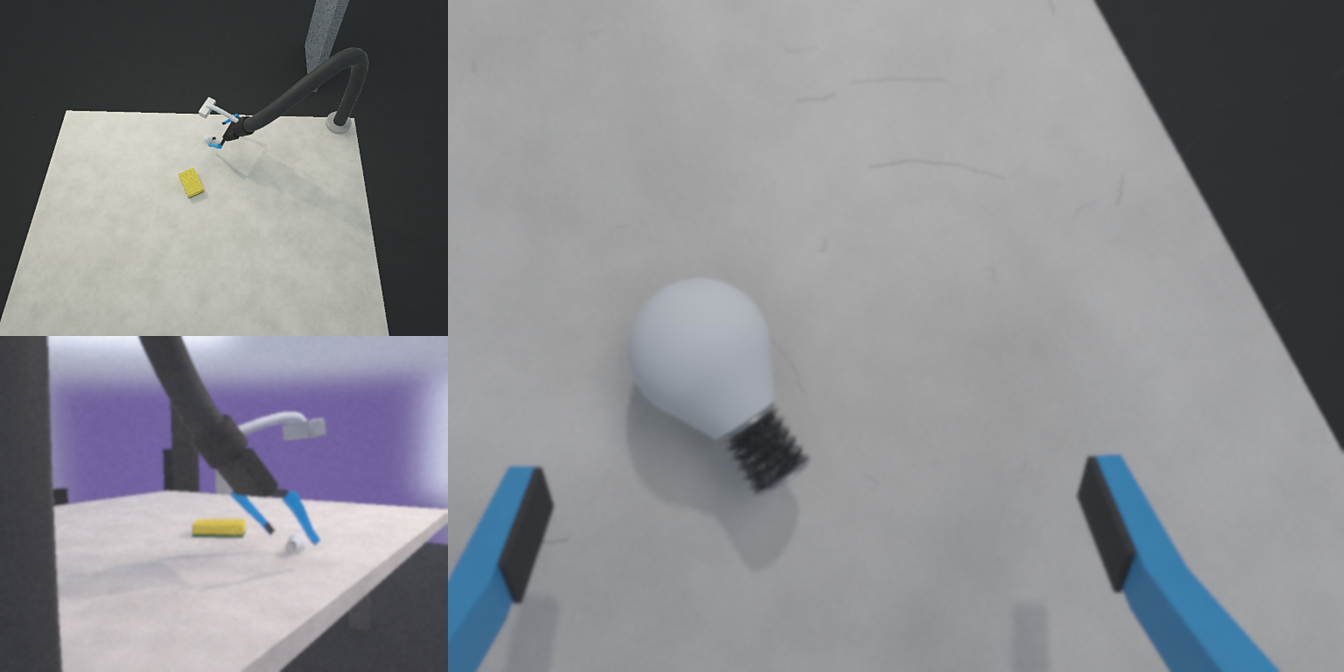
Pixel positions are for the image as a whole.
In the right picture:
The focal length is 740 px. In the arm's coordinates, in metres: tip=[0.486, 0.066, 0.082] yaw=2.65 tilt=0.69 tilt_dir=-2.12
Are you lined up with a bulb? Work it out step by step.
Bulb: at (716, 373)
Where the gripper would land if it went straight down: (808, 456)
Offset right in the picture: about -0.017 m
Offset up in the picture: about 0.019 m
Picture right, in the arm's axes = (cos(yaw), sin(yaw)) = (cos(2.65), sin(2.65)) = (-0.882, 0.472)
Picture up, in the arm's axes = (-sin(yaw), cos(yaw)) = (-0.472, -0.882)
Move = offset right * picture right + offset up * picture up = -0.017 * (-0.882, 0.472) + 0.019 * (-0.472, -0.882) = (0.006, -0.025) m
Target = tip + move = (0.486, 0.066) + (0.006, -0.025) = (0.492, 0.041) m
Length of the move = sqrt(0.006^2 + (-0.025)^2) = 0.026 m
Lined up (within 0.02 m)? 0.026 >= 0.02, so no
